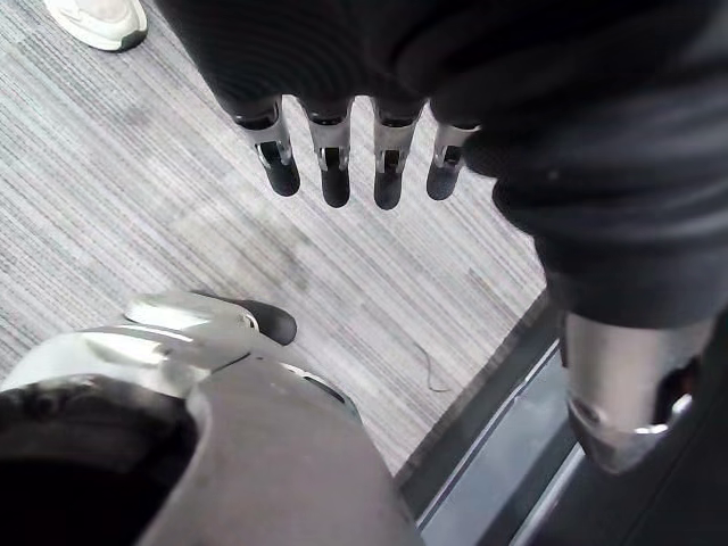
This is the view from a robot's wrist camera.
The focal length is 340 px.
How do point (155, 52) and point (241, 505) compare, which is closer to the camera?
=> point (241, 505)
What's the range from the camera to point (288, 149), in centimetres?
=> 15.0 cm
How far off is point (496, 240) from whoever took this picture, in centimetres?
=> 69.3 cm
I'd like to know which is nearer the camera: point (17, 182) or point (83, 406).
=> point (83, 406)
